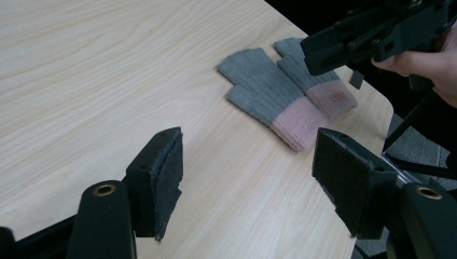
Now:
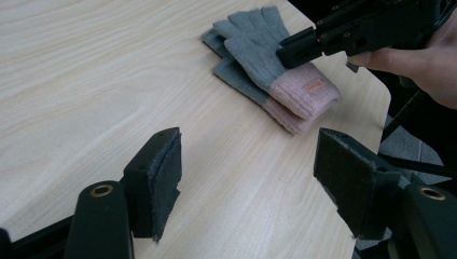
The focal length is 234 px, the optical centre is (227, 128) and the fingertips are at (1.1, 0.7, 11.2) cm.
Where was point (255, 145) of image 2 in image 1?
[264, 162]
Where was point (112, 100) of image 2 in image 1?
[144, 129]
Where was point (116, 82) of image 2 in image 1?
[146, 113]
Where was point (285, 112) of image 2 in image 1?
[289, 132]
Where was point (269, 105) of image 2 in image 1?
[276, 126]
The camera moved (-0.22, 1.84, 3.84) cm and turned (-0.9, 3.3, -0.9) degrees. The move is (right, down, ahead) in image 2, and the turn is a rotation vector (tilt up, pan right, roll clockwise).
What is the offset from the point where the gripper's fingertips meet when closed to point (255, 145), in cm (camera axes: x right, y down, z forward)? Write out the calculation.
Match in image 1: (264, 162)
Lens distortion: small, but there's too little parallax to triangulate reliably
Estimated depth ≈ 22.5 cm
Right of the camera = (x − centre x) × depth ÷ focal length = (255 − 227) × 22.5 ÷ 234 = 2.7 cm
Down from the camera = (y − centre y) × depth ÷ focal length = (145 − 128) × 22.5 ÷ 234 = 1.6 cm
Offset = (right, down, depth) − fingertips = (2.7, 1.6, 22.5) − (1.1, 0.7, 11.2) = (1.6, 0.9, 11.3) cm
Between the fingers? no
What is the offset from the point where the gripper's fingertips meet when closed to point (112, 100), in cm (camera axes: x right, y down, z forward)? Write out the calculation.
Match in image 1: (144, 129)
Lens distortion: small
Without the rotation = (144, 129) rotated by (0.9, -3.3, 0.9) degrees = (129, 124)
Shift in y = 124 − 100 = 24 px
Pixels from centre = 124 − 128 = -4 px
Depth = (focal length × move down − pixels from centre × move ahead) ÷ shift = (234 × 1.84 − (-4) × 3.84) ÷ 24 = (430.56 − (-15.36)) ÷ 24 = 445.92 ÷ 24 = 18.6 cm
Right of the camera = (x − centre x) × depth ÷ focal length = (112 − 227) × 18.6 ÷ 234 = -9.1 cm
Down from the camera = (y − centre y) × depth ÷ focal length = (100 − 128) × 18.6 ÷ 234 = -2.2 cm
Offset = (right, down, depth) − fingertips = (-9.1, -2.2, 18.6) − (1.1, 0.7, 11.2) = (-10.2, -2.9, 7.4) cm
Between the fingers? no
